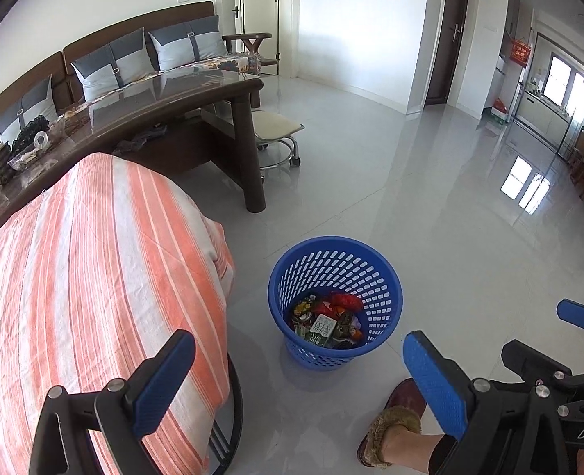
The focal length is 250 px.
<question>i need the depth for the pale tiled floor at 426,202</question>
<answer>102.3 centimetres</answer>
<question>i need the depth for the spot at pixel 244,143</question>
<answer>73.4 centimetres</answer>
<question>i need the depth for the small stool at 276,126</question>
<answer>96.7 centimetres</answer>
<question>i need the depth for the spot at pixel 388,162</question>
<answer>123.4 centimetres</answer>
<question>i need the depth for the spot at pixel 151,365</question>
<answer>7.2 centimetres</answer>
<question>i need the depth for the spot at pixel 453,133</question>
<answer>170.5 centimetres</answer>
